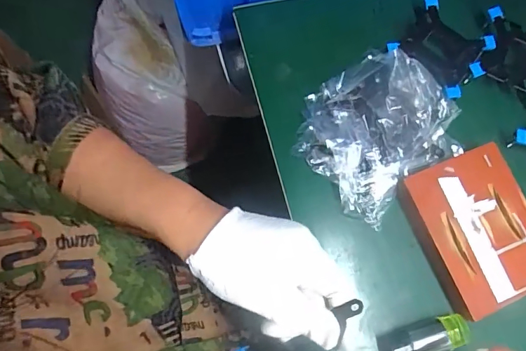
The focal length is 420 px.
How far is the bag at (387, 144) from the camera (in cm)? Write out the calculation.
Edge pixels: (314, 172), (432, 74)
True size ≈ 14.7 cm
Size in pixels = √((432 - 314)² + (172 - 74)²) = 153 px
Distance from the camera = focal length × true size / size in pixels = 420 × 14.7 / 153 = 40.4 cm
